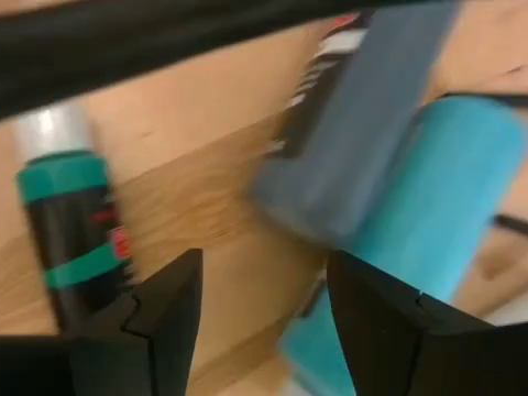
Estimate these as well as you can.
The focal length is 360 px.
Taking its longest dimension, the white cap at (52,127) measures about 2.5 cm.
